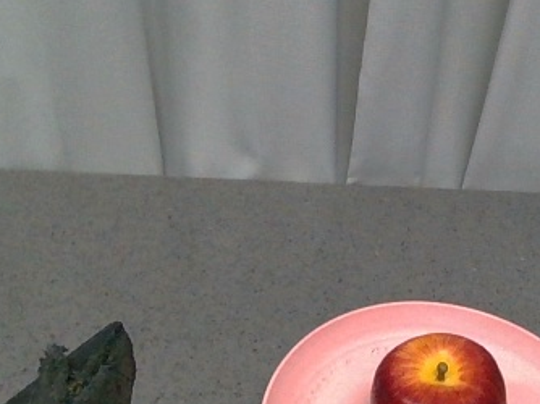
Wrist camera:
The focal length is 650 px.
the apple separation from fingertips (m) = 0.275
